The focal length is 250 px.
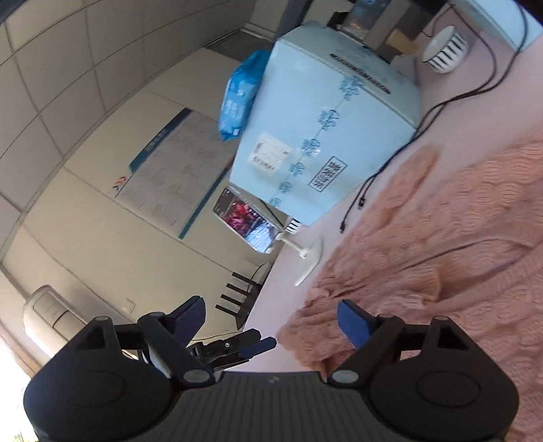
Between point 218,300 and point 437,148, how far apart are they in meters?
1.697

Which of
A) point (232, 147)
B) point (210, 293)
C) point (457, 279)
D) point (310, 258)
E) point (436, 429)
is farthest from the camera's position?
point (232, 147)

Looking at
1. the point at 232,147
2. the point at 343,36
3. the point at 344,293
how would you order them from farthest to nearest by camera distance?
1. the point at 232,147
2. the point at 343,36
3. the point at 344,293

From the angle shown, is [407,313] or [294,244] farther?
[294,244]

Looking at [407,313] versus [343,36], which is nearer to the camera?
[407,313]

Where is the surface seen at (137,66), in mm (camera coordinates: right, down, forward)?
(-1368, -1635, 2019)

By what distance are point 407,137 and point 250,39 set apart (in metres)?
3.967

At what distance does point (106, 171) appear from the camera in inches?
71.29

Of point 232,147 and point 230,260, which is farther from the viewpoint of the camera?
point 232,147

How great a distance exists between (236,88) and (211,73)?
9.204 ft

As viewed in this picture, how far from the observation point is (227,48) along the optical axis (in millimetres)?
2974

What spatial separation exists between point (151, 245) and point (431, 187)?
1.825m

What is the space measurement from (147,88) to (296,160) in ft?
8.598

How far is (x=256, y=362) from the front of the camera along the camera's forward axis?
0.492m

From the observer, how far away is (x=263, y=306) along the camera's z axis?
700mm

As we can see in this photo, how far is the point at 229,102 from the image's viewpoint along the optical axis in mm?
432

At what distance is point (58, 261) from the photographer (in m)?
1.437

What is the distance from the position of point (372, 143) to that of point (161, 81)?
2.835 meters

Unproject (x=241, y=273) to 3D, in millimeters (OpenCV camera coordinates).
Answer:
(-217, 384, 1832)

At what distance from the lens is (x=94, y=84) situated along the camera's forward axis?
5.324 feet

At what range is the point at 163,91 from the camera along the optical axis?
2.338 m

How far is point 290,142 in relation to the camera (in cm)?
50.5

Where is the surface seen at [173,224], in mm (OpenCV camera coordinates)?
(-734, 21, 1824)
